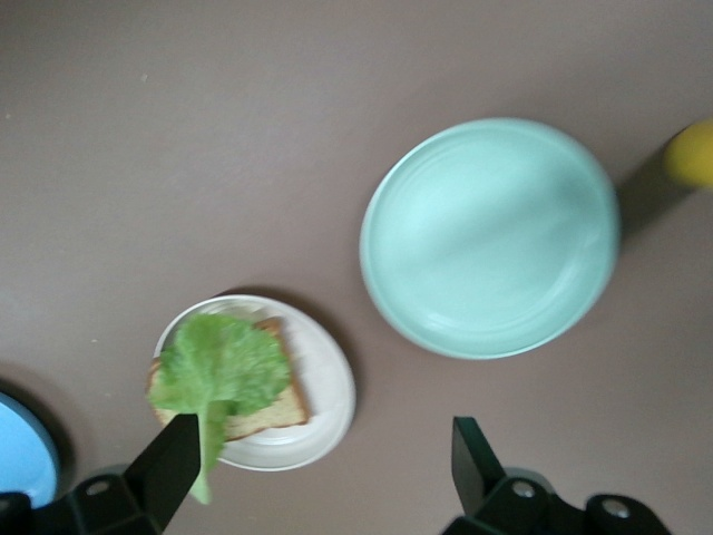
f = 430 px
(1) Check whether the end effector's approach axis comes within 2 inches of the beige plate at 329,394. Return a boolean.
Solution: false
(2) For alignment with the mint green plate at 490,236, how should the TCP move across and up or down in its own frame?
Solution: 4.9 inches right, 2.5 inches up
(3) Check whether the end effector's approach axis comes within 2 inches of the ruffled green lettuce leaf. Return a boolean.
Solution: false
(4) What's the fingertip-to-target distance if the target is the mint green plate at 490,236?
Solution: 9.8 inches
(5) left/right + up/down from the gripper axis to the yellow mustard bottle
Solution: 9.9 inches right, 5.0 inches up
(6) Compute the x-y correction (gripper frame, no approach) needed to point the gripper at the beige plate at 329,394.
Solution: 0.7 inches left, 3.7 inches down
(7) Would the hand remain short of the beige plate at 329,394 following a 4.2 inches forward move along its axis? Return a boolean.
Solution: true
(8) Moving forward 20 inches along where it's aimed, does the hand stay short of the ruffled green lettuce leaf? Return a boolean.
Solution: false
